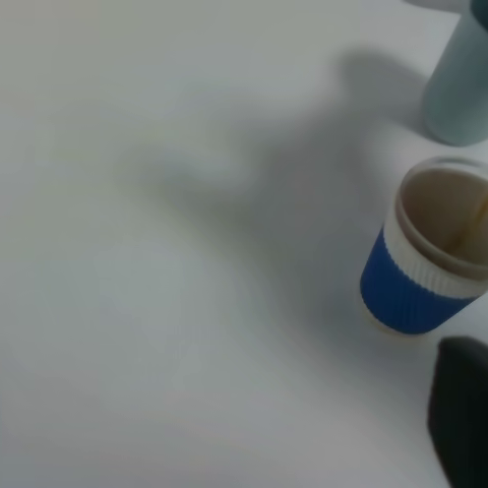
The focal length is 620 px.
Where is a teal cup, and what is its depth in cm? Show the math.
Location: (460, 85)
Endpoints: (455, 26), (455, 145)
Apparent size = 145 − 26 = 119 px
True size ≈ 10.1 cm
Distance from the camera = focal length × true size / apparent size = 620 × 10.1 / 119 = 52.6 cm
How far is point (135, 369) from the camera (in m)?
0.42
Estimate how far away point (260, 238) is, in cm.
48.1
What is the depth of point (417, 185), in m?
0.38
